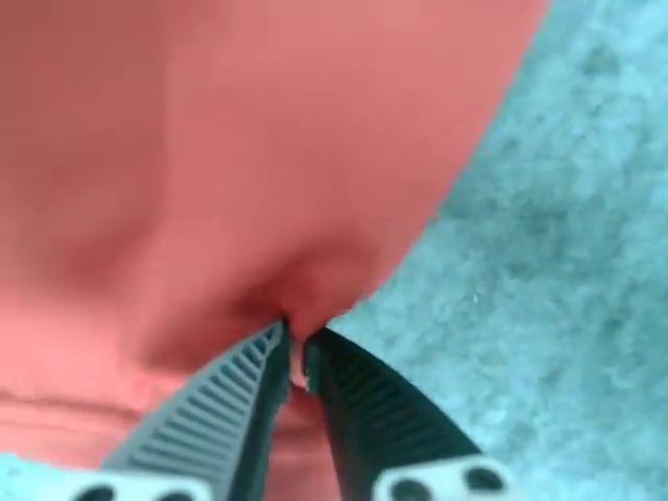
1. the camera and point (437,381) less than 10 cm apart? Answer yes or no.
No
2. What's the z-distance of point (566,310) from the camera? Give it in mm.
146
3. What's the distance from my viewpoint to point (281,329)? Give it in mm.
124
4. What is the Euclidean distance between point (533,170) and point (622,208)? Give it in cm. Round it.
3
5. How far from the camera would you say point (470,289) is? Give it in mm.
147
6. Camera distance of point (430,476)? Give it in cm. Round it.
7
